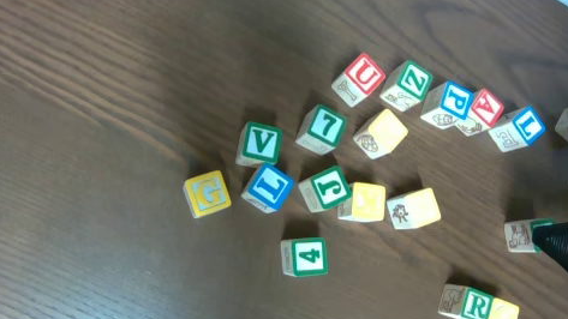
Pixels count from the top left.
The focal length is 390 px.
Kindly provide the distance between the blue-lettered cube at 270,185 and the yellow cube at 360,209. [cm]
Approximately 8.2 centimeters.
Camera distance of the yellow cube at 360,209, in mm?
Looks like 336 millimeters.
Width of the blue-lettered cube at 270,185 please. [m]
0.034 meters or so.
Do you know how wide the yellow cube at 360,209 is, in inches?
Approximately 1.4 inches.
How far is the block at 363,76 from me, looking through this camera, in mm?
Somewhere near 346 millimeters.
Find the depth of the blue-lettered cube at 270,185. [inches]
Approximately 12.6 inches.
